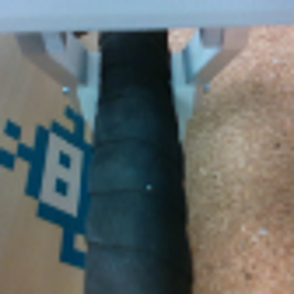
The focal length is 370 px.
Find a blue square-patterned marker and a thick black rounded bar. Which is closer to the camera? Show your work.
Blue square-patterned marker: pixel (54, 176), depth ≈ 19.6 cm
Thick black rounded bar: pixel (138, 176), depth ≈ 11.7 cm
Depths: 11.7 < 19.6
Closer: thick black rounded bar
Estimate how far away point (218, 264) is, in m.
0.244
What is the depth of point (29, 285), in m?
0.171
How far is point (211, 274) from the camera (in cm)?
24.4
